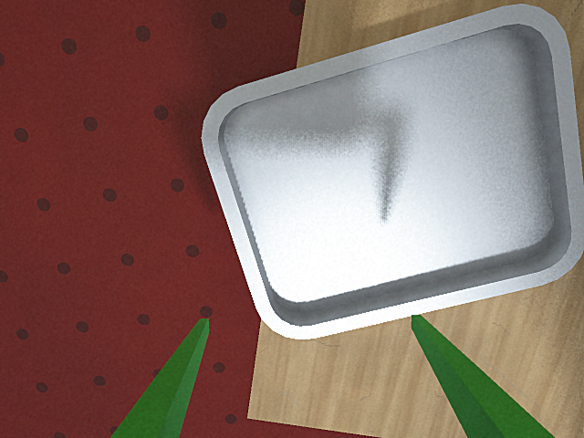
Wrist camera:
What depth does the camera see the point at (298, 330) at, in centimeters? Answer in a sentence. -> Seen from the camera, the point at (298, 330) lies at a depth of 21.5 centimetres.
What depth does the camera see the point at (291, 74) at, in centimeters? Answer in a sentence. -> Seen from the camera, the point at (291, 74) lies at a depth of 18.1 centimetres.
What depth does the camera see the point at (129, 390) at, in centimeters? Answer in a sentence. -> Seen from the camera, the point at (129, 390) lies at a depth of 25.0 centimetres.
